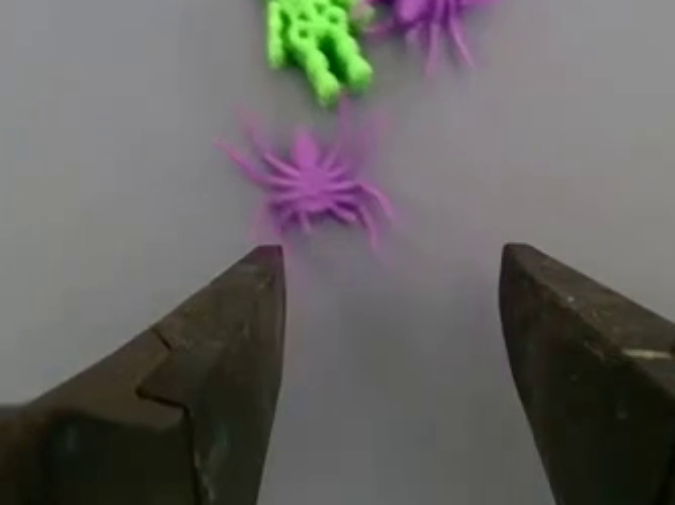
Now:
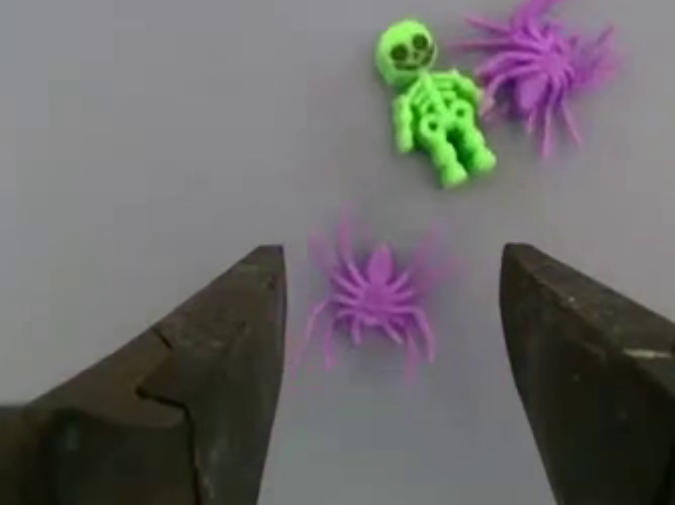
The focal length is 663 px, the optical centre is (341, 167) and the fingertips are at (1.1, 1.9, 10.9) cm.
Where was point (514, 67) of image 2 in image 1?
out of view
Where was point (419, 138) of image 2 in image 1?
[289, 46]
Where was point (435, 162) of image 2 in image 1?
[306, 71]
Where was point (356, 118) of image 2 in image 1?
[227, 31]
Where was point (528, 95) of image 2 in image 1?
[410, 4]
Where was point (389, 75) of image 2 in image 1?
out of view
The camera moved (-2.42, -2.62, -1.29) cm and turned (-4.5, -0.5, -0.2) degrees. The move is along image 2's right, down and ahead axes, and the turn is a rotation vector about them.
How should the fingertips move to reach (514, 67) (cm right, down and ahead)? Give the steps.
Same point in image 1: out of view, so can't triangulate
Estimated depth ≈ 13.7 cm
Right of the camera = (x - centre x) × depth / focal length = (514 - 341) × 13.7 / 663 = 3.6 cm
Down from the camera = (y - centre y) × depth / focal length = (67 - 167) × 13.7 / 663 = -2.1 cm
Offset = (right, down, depth) - fingertips = (3.6, -2.1, 13.7) - (1.1, 1.9, 10.9) = (2.5, -4.0, 2.8) cm
Would the fingertips close on that exact spot? no
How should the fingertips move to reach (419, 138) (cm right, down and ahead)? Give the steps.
Same point in image 1: (289, 46)
Lens distortion: small
Corrected for the turn = (289, 46) rotated by (4.5, 0.5, 0.2) degrees = (294, -9)
Shift in y = -9 - 138 = -147 px
Pixels from centre = -9 - 167 = -176 px
Depth = (focal length × move down - pixels from centre × move ahead) / shift = (663 × (-2.62) - (-176) × (-1.29)) / (-147) = (-1737.06 - 227.04) / (-147) = -1964.1 / (-147) = 13.4 cm
Right of the camera = (x - centre x) × depth / focal length = (419 - 341) × 13.4 / 663 = 1.6 cm
Down from the camera = (y - centre y) × depth / focal length = (138 - 167) × 13.4 / 663 = -0.6 cm
Offset = (right, down, depth) - fingertips = (1.6, -0.6, 13.4) - (1.1, 1.9, 10.9) = (0.5, -2.5, 2.5) cm
Would the fingertips close on that exact spot? no
